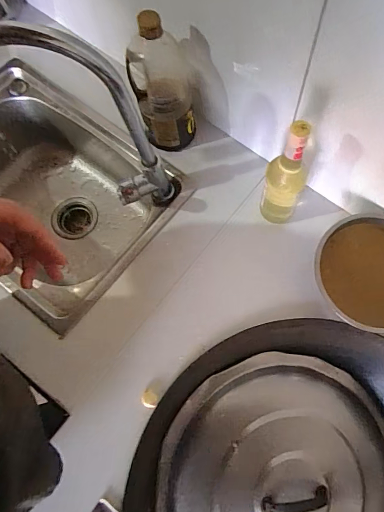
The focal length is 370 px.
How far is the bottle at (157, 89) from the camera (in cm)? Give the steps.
Edges: (139, 12), (185, 148)
True span ≈ 25.1 cm
Apparent span = sqrt((185 - 139)^2 + (148 - 12)^2) = 144 px
Distance = focal length * true span / apparent span = 370 * 25.1 / 144 = 64.5 cm
